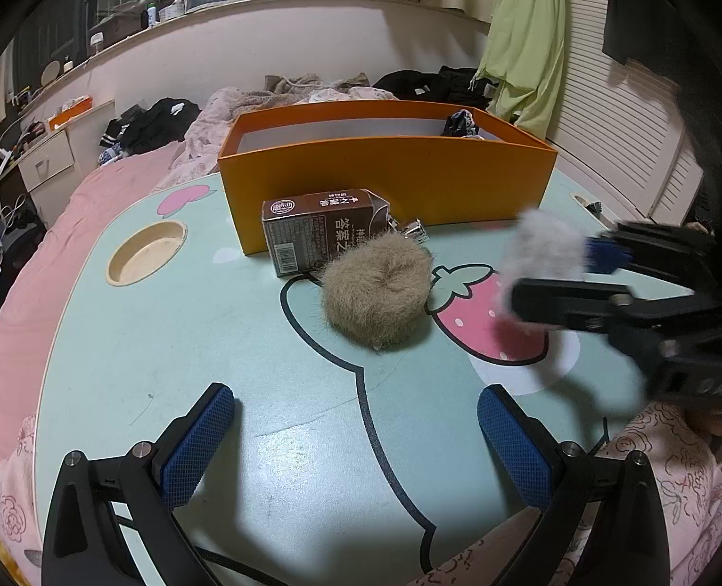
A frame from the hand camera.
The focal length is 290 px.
Prompt: Depth estimate for the mint-green table near (262, 366), please. I need it in inches.
Response: approximately 4.9 inches

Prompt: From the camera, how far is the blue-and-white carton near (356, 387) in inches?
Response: not found

Prompt: At which pixel can you see an orange box, and how far away, in inches?
Response: (389, 177), 6.6 inches

Prompt: Locate a brown carton and estimate the distance from the camera (inches).
Response: (309, 231), 5.7 inches

Prompt: From this vantage point, how far off is pixel (575, 241) in inches?
Response: approximately 4.3 inches

Prompt: Find the tan fluffy ball. Give the pixel, then the depth in inches.
Response: (378, 295), 4.7 inches

Prompt: What is the Euclidean distance between pixel (242, 299) and pixel (127, 315) in inches?
Response: approximately 3.3 inches

